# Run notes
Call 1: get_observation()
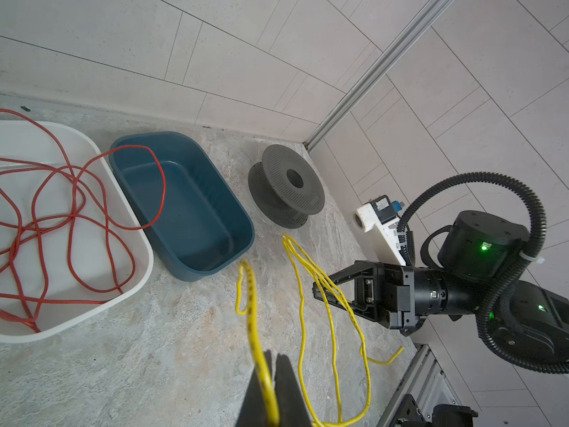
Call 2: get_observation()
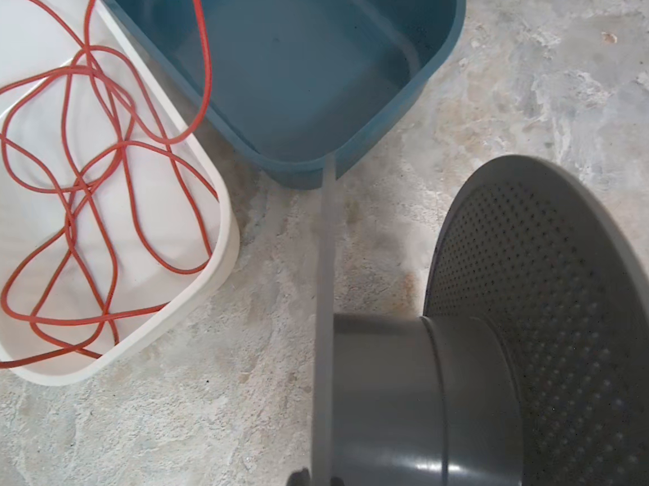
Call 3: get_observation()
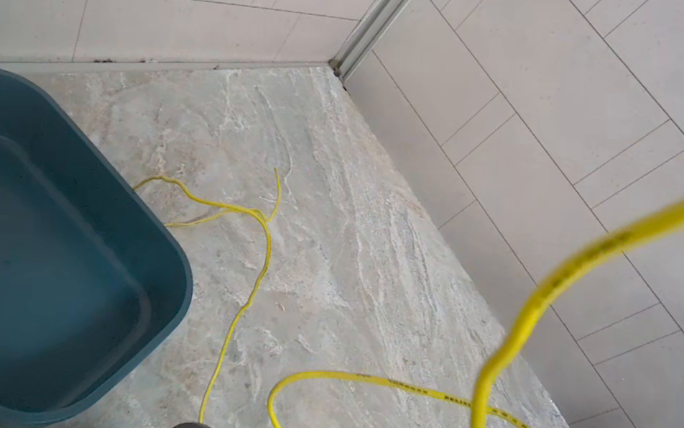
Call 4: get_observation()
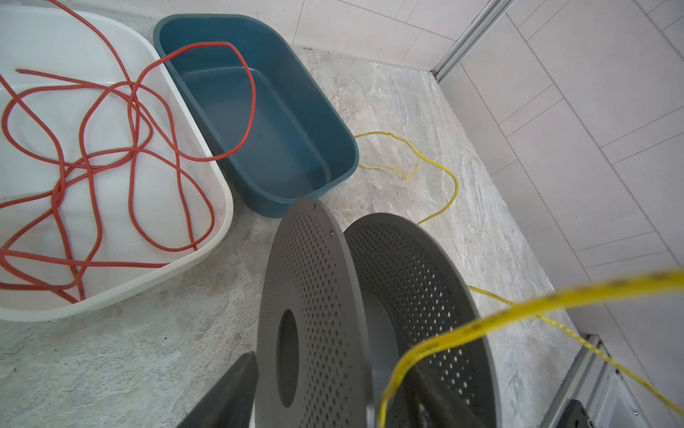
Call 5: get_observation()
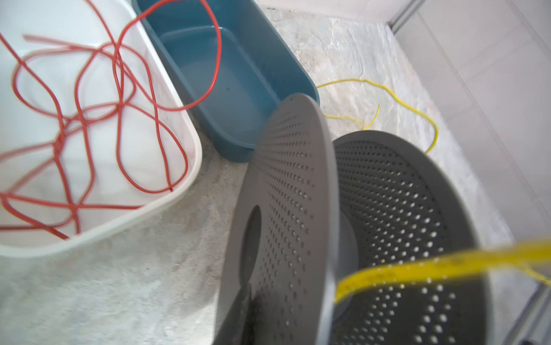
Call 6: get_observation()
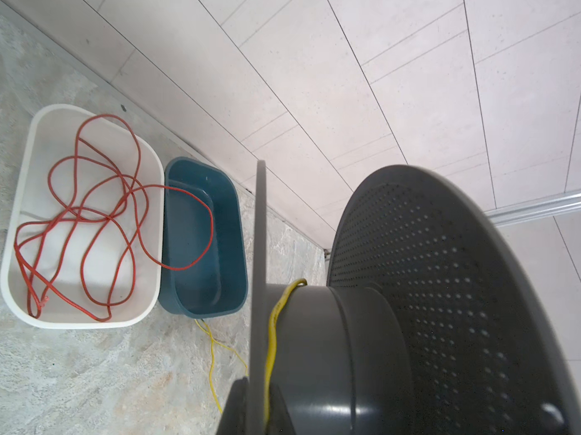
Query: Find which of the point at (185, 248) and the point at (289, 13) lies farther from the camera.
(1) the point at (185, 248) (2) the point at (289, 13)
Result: 1
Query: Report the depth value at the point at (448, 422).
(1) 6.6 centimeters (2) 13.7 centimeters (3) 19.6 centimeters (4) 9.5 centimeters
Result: 4
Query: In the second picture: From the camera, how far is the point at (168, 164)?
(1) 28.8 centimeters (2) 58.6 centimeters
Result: 1
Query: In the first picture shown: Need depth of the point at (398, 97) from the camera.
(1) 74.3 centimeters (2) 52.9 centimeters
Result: 1
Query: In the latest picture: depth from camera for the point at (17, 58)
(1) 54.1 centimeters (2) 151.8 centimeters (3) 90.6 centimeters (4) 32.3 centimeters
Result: 4
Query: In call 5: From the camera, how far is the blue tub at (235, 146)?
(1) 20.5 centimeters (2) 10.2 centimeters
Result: 1
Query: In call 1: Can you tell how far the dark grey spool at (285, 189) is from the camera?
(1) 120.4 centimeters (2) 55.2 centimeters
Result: 2
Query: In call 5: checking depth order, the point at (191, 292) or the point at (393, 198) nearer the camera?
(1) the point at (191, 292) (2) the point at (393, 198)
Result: 2
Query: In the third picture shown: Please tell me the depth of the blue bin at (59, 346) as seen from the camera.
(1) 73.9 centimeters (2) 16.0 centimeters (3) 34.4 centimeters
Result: 3
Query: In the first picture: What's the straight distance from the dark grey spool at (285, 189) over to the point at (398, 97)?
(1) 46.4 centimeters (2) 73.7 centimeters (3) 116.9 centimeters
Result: 1
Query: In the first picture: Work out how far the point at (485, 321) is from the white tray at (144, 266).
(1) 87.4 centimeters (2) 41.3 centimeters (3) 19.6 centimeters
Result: 2
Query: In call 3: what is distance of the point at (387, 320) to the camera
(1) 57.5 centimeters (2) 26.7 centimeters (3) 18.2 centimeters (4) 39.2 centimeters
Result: 1
